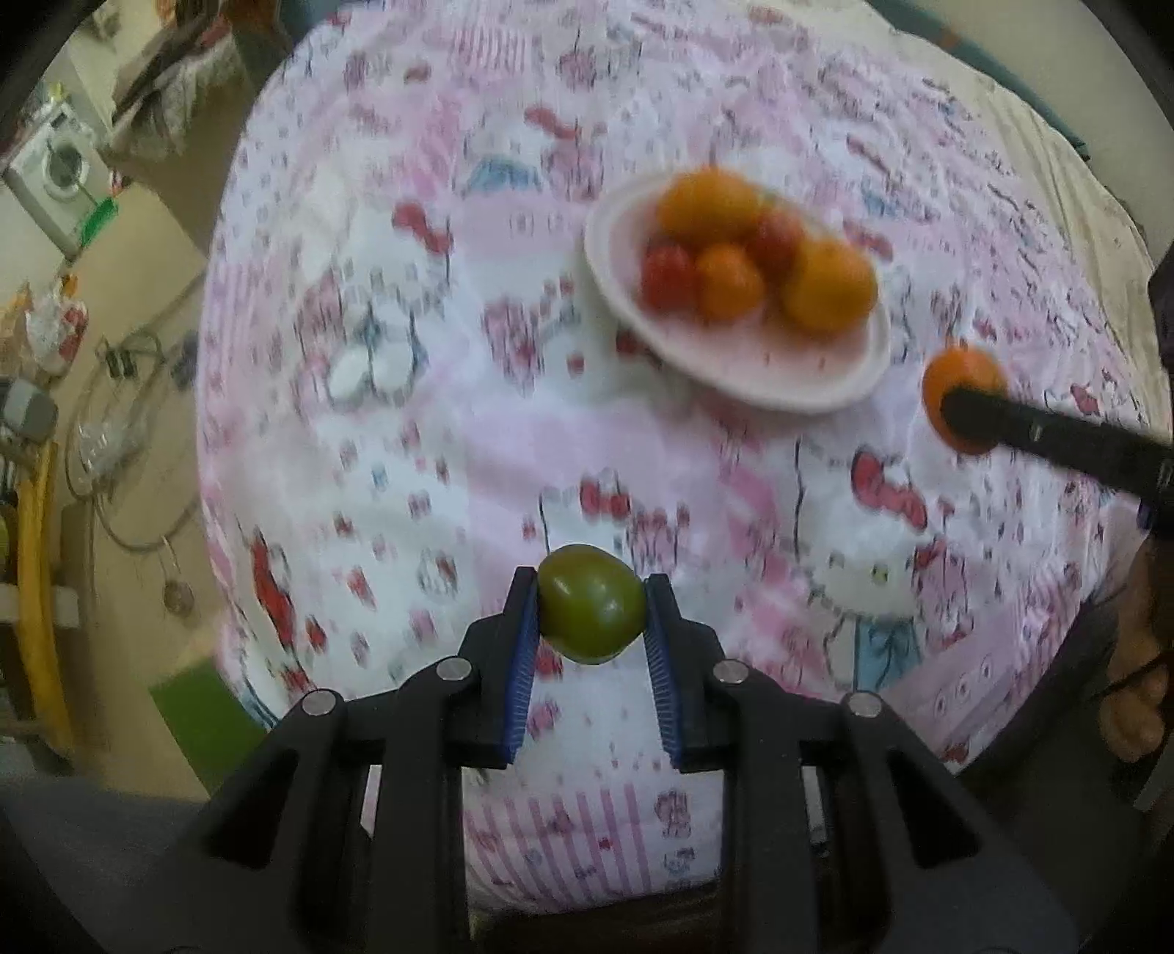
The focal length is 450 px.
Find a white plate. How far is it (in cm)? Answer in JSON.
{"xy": [768, 365], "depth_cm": 23.6}
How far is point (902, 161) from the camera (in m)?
0.312
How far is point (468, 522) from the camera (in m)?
0.183
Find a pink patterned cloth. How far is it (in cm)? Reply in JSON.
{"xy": [425, 405], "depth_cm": 19.0}
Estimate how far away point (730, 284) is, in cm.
21.8
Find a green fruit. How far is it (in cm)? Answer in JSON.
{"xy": [588, 594], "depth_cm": 10.8}
